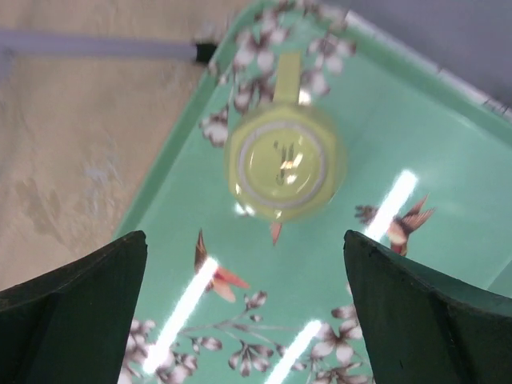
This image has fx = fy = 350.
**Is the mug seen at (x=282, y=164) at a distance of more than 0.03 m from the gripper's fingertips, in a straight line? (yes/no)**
Yes

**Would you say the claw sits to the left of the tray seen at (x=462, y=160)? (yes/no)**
Yes

